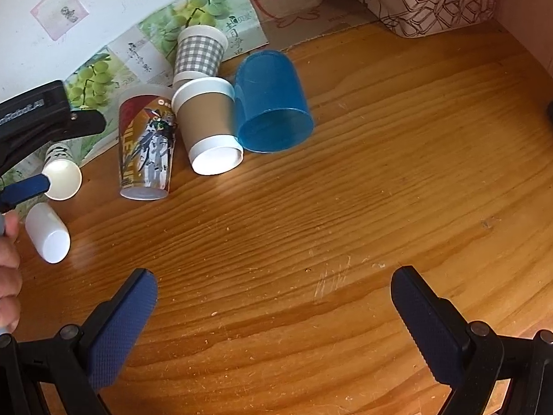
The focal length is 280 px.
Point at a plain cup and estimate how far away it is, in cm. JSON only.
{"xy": [274, 120], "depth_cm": 29.5}
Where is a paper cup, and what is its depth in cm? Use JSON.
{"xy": [203, 101], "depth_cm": 26.1}
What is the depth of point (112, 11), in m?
0.284
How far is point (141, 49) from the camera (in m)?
0.355
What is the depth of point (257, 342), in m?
0.218
